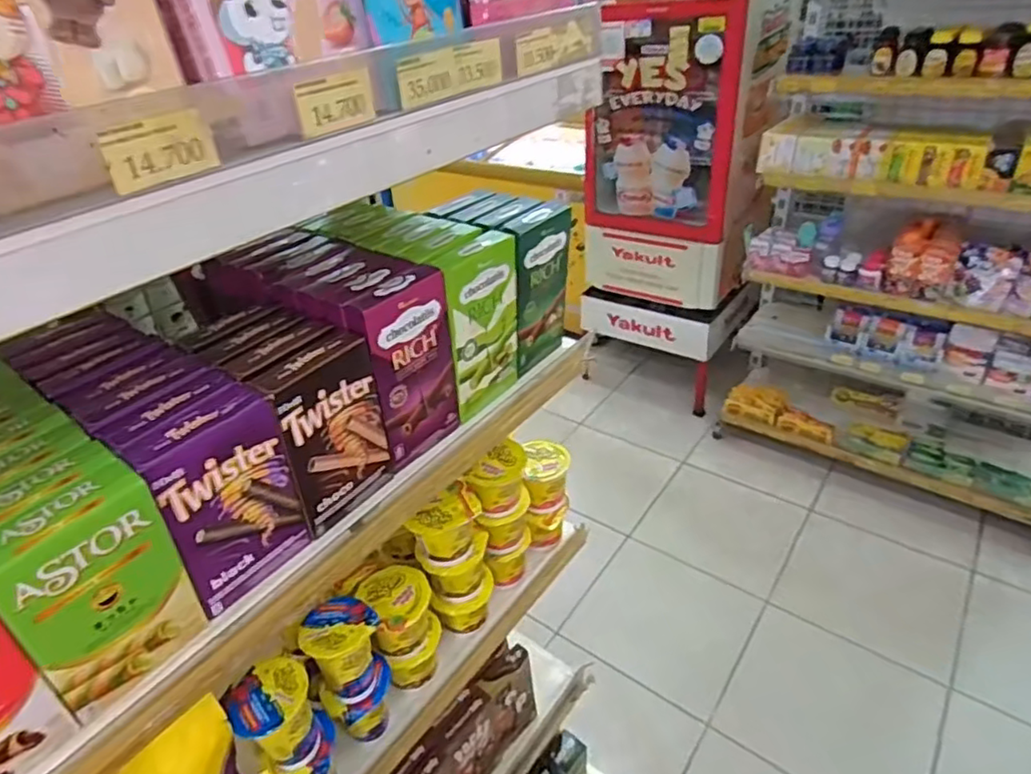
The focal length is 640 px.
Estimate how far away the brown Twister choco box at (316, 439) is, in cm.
48.7
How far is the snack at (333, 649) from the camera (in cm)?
59.7
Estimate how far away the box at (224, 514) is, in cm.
43.5
